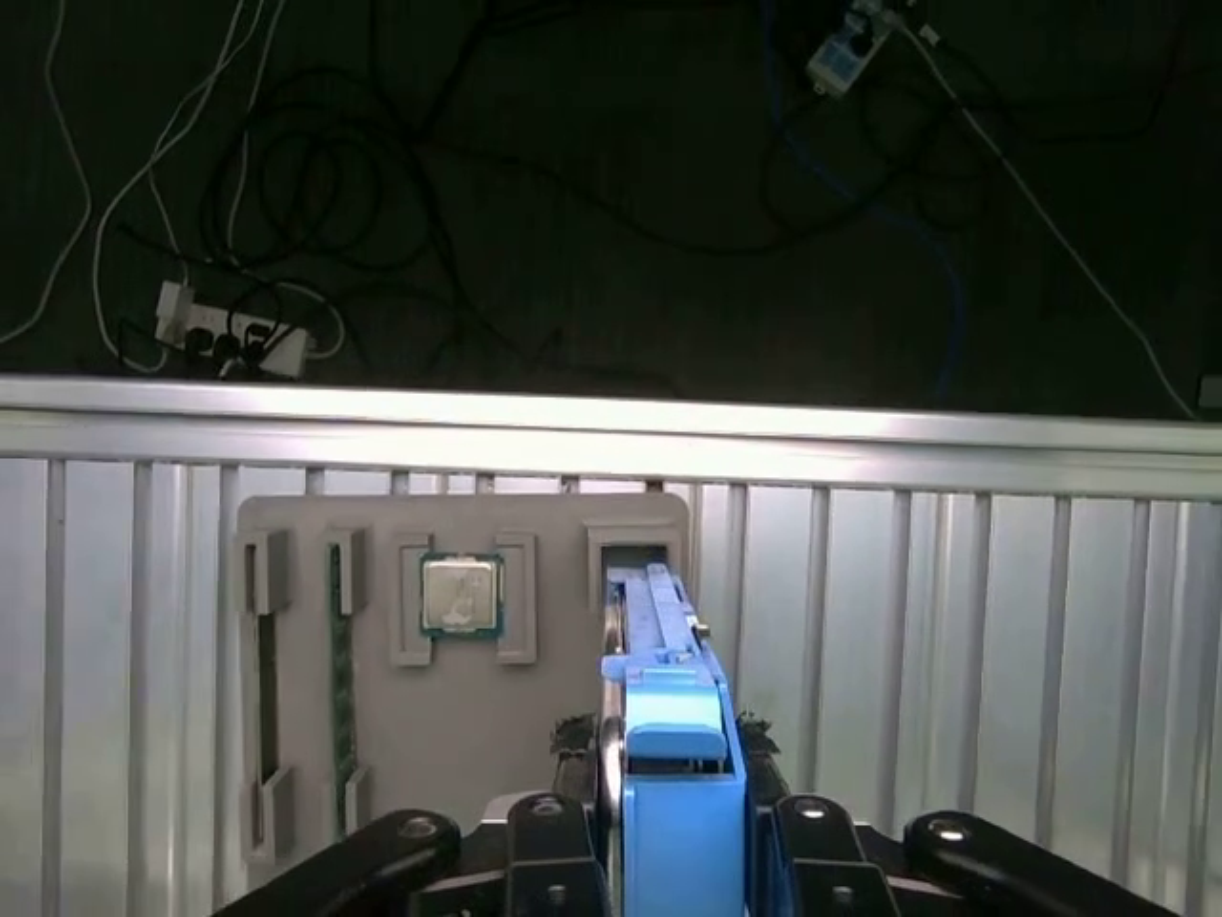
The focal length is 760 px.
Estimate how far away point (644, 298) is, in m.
1.152
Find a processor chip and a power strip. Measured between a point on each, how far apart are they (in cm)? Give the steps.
Processor chip: pixel (461, 606), depth: about 33.1 cm
Power strip: pixel (214, 325), depth: about 111.8 cm
Difference in the image plane: about 59.1 cm
Depth difference = 111.8 - 33.1 = 78.7 cm
Distance = sqrt(difference in the image plane^2 + depth difference^2) = sqrt(59.1^2 + 78.7^2) = 98.4 cm
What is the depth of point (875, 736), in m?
0.361
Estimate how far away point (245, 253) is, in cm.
113.3
